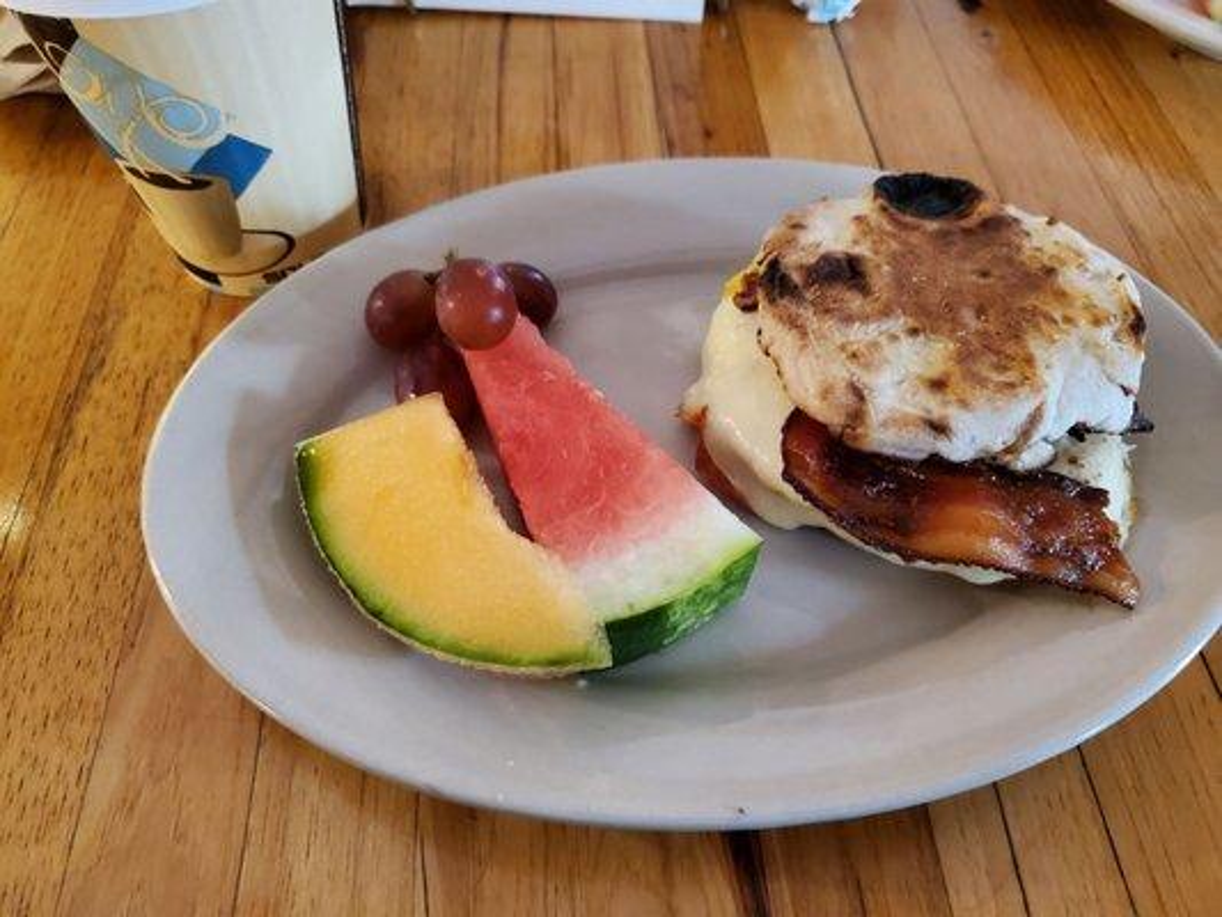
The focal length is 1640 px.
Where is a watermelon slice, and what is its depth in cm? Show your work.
Pixel: (611, 498)
Edge pixels: (487, 351), (707, 617)
Apparent size = sqrt((707 - 487)^2 + (617 - 351)^2) = 345 px
True size ≈ 8.5 cm
Distance from the camera = focal length * true size / apparent size = 1640 * 8.5 / 345 = 40.4 cm
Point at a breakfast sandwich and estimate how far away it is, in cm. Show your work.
Pixel: (931, 386)
Edge pixels: (721, 303), (1129, 468)
Apparent size = sqrt((1129 - 721)^2 + (468 - 303)^2) = 440 px
True size ≈ 10.7 cm
Distance from the camera = focal length * true size / apparent size = 1640 * 10.7 / 440 = 39.9 cm
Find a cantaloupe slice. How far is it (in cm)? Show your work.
Pixel: (441, 546)
Edge pixels: (317, 436), (578, 670)
Apparent size = sqrt((578 - 317)^2 + (670 - 436)^2) = 351 px
True size ≈ 8.2 cm
Distance from the camera = focal length * true size / apparent size = 1640 * 8.2 / 351 = 38.3 cm
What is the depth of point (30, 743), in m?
0.375
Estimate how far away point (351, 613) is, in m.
0.385
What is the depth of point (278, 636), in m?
0.372
